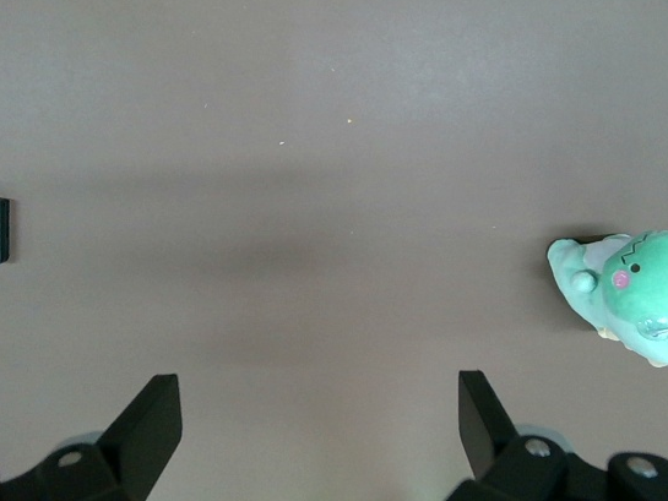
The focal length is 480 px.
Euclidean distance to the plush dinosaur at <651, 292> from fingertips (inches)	14.9
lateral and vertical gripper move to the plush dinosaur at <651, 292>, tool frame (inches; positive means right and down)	[11.1, 1.7]
